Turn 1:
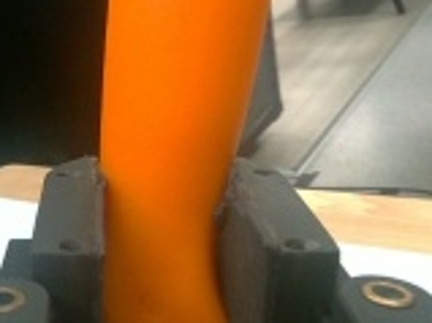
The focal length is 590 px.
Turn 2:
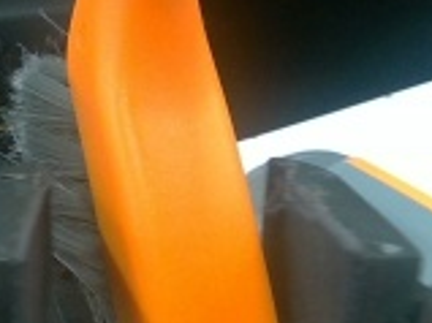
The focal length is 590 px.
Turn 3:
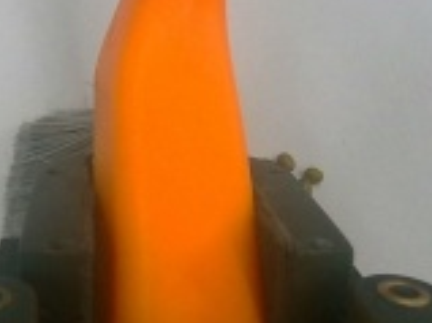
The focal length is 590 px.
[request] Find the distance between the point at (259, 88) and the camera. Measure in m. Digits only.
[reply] 0.171
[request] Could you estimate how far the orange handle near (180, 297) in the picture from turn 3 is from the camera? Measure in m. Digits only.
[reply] 0.081
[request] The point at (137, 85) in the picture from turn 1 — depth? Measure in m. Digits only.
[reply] 0.092
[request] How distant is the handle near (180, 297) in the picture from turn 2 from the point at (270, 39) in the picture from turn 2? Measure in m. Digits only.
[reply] 1.148
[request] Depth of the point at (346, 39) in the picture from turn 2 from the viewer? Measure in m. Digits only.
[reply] 1.263
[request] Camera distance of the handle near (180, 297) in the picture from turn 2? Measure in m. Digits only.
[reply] 0.086
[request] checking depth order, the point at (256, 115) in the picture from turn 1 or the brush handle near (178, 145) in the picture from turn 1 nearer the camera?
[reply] brush handle near (178, 145) in the picture from turn 1
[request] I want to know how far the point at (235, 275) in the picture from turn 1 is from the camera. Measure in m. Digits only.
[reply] 0.094
